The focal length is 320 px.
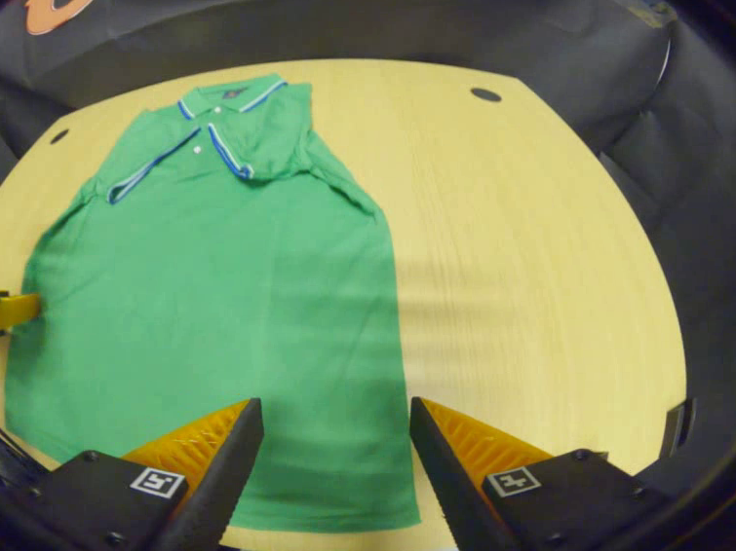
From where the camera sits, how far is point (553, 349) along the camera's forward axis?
0.680 ft

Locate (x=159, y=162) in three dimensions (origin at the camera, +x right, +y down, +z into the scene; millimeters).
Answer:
(-242, -153, 285)

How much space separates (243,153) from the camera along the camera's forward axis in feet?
0.935

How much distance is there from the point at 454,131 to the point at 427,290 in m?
0.250

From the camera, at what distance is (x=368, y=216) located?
0.254m

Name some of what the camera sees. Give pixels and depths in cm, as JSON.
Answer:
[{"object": "shirt", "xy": [207, 302], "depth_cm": 20.9}, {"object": "collar", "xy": [228, 94], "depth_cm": 37.8}]

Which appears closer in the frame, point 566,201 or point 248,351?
point 248,351

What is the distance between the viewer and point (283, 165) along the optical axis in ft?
0.892

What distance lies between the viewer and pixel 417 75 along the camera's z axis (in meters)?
0.437

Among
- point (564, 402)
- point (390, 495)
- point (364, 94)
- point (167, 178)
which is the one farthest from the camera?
point (364, 94)

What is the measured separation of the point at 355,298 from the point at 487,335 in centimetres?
10.2

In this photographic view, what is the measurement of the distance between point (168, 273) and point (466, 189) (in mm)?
283

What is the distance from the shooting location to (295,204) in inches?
10.14

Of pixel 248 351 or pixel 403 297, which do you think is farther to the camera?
pixel 403 297

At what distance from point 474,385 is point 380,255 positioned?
129 millimetres

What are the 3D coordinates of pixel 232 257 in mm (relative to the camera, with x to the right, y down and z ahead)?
(-106, -16, 229)

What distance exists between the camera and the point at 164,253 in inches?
8.86

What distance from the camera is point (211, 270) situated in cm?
22.2
